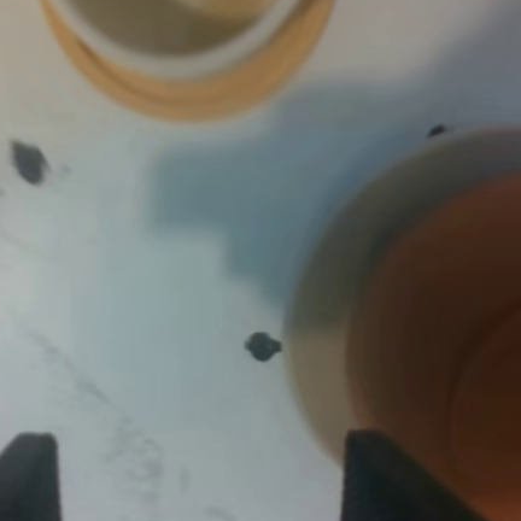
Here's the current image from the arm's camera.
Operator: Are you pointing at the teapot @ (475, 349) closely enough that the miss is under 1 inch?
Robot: no
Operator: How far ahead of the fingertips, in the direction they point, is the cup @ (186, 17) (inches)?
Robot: ~3.4 inches
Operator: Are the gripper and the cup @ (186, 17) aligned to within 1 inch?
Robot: no
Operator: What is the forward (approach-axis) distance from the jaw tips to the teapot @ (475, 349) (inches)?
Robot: ~1.0 inches
